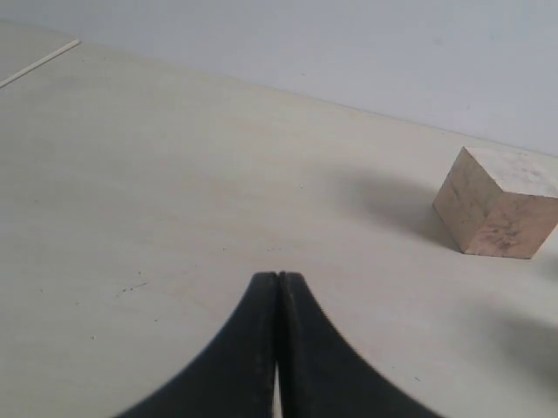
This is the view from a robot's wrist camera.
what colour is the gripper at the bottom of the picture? black or very dark grey
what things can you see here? a block, a tabletop, a thin stick-like strip, dark gripper fingers
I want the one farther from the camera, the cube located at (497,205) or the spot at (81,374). The cube located at (497,205)
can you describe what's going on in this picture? a dark gripper points out over a mostly empty pale surface, with a block off to the right and a thin light strip at the far left.
